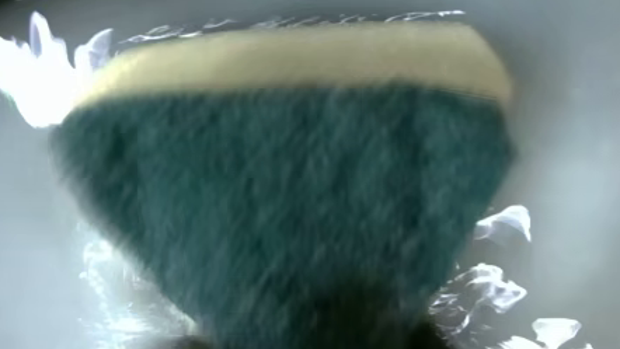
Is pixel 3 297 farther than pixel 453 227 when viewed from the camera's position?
Yes

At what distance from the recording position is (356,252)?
0.070m

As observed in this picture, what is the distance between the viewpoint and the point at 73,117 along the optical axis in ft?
0.240

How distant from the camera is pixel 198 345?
0.245ft

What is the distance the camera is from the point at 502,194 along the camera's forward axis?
8.4 centimetres

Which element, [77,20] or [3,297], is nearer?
[77,20]

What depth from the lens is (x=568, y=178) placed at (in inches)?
3.25

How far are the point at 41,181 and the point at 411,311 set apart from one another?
0.228 ft

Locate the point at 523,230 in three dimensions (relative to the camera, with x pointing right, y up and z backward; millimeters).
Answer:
(41, -11, -86)

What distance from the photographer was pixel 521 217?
0.280 ft

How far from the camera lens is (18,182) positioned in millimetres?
84

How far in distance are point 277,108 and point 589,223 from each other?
0.064 meters

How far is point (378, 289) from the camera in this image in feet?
0.234

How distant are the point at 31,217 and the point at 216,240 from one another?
4.2 cm

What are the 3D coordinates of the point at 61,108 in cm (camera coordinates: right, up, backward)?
(-4.2, 1.1, -7.8)

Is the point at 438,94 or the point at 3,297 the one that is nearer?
the point at 438,94

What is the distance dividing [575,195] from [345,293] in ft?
0.158

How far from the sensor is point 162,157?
0.232 feet

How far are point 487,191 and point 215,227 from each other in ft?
0.143

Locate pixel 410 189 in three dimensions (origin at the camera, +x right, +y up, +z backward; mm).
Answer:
(15, -2, -69)

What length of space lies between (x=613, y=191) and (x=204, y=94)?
0.248ft
